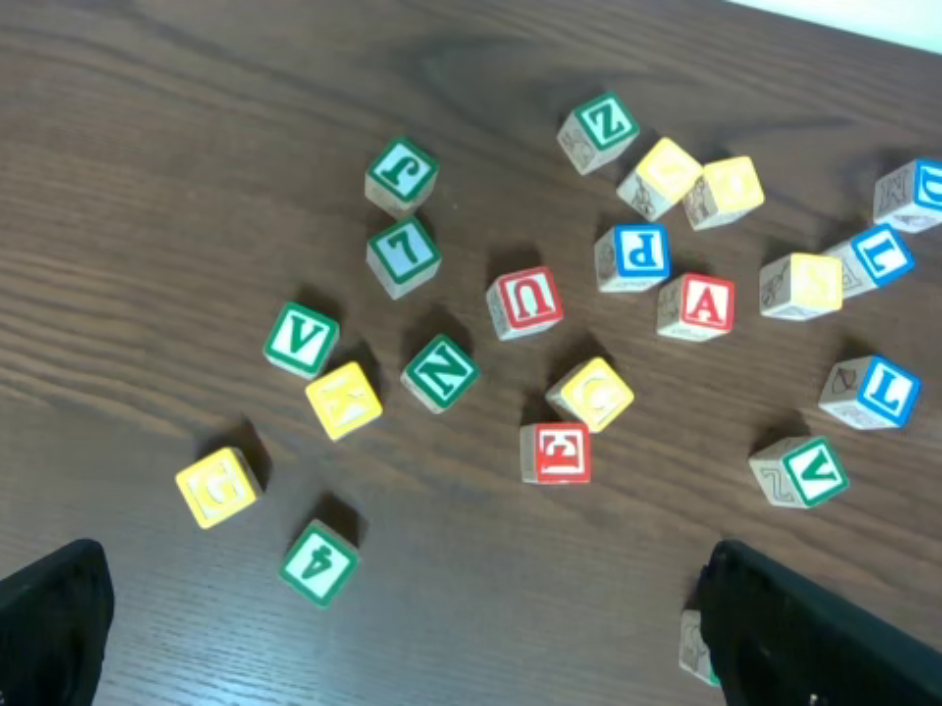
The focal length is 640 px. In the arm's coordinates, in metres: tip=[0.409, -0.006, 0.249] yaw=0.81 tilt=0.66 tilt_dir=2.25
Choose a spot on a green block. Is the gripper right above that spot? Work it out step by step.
Green block: pixel (322, 561)
Spot straight below the gripper: (352, 509)
Offset right in the picture ≈ -0.015 m
Offset up in the picture ≈ -0.024 m
Picture right, in the arm's axes = (cos(yaw), sin(yaw)) = (cos(0.81), sin(0.81)) = (0.689, 0.724)
Picture up, in the arm's axes = (-sin(yaw), cos(yaw)) = (-0.724, 0.689)
Move = offset right · picture right + offset up · picture up = -0.015 · (0.689, 0.724) + (-0.024) · (-0.724, 0.689) = (0.007, -0.027) m
New position = tip + move = (0.409, -0.006) + (0.007, -0.027) = (0.416, -0.033) m
Length of the move = √(0.007² + (-0.027)²) = 0.028 m
Lined up (within 0.02 m)? 0.028 ≥ 0.02, so no
